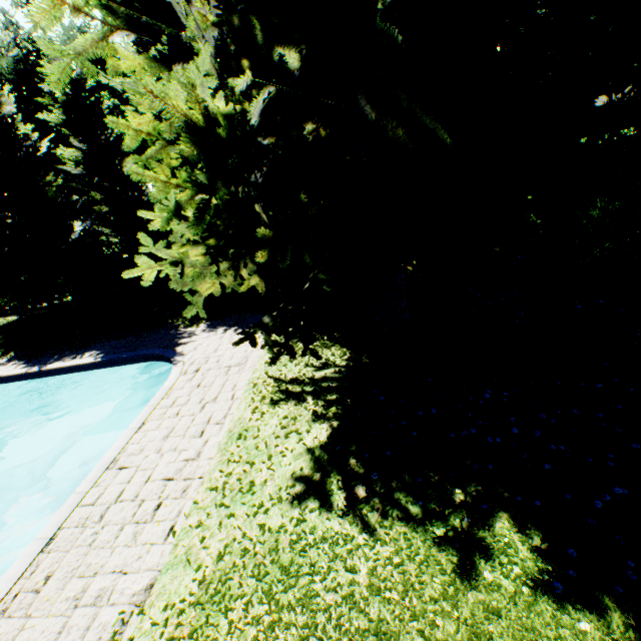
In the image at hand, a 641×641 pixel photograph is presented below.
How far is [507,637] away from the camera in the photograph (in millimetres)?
3143

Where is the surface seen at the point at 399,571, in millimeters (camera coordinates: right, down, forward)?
(951, 3035, 3877)

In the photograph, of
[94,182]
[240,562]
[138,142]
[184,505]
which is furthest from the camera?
[94,182]

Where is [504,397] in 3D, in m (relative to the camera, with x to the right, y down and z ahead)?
(3.47, 1.45, 6.05)

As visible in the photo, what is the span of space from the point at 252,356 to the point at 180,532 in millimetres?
5236

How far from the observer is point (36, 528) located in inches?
309

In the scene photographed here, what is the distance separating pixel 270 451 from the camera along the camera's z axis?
20.0ft

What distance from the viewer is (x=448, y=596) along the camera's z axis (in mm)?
3570

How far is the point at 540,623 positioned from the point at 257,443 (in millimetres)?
4697

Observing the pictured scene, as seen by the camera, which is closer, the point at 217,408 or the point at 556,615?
the point at 556,615

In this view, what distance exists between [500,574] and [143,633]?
4.28 meters

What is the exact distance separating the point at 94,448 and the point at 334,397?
9.04 meters

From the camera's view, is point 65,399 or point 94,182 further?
point 94,182

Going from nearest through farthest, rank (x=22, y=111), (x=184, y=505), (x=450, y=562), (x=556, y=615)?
(x=556, y=615) → (x=450, y=562) → (x=184, y=505) → (x=22, y=111)

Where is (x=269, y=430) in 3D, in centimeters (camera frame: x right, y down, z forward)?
(-105, 227, 664)

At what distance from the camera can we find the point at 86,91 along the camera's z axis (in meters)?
15.8

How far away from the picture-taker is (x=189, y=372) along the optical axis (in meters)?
9.65

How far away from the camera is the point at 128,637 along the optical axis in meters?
3.81

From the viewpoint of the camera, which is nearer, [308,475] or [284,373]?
[308,475]

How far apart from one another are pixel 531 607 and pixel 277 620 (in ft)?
9.01

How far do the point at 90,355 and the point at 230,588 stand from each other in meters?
11.8

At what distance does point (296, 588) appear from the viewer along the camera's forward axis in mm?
3943

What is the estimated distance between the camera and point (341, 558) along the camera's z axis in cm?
412
